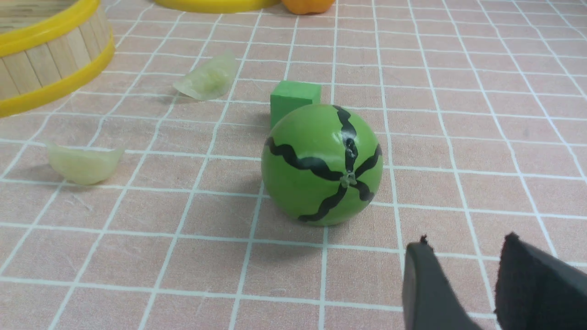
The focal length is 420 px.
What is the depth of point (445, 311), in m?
0.082
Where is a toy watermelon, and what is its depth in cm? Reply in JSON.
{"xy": [321, 158], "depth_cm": 22.3}
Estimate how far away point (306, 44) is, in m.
0.461
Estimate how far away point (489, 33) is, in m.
0.477
